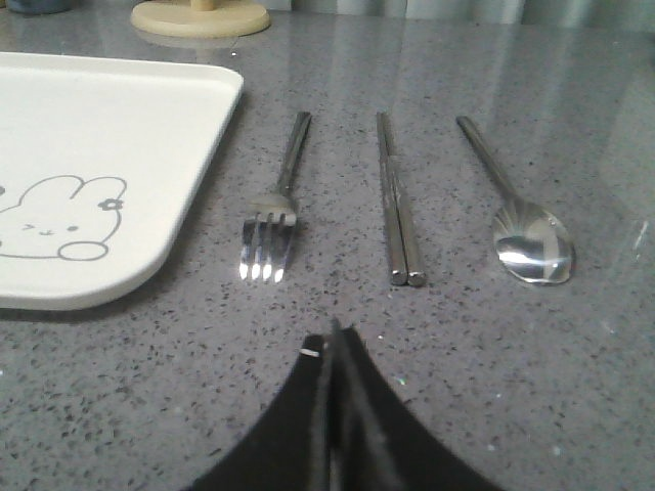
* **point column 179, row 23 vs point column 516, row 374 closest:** point column 516, row 374
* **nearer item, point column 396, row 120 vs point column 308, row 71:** point column 396, row 120
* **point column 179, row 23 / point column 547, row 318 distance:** 46 centimetres
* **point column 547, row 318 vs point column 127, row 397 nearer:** point column 127, row 397
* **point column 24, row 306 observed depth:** 18 centimetres
